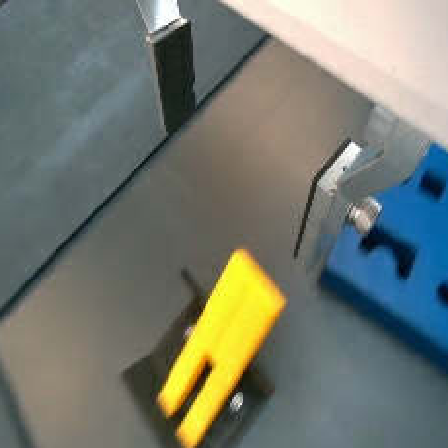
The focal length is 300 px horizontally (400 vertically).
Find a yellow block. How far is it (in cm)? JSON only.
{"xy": [244, 304], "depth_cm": 25.8}
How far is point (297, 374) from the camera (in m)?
0.329
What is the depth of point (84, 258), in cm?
40.1
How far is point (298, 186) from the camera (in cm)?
39.8
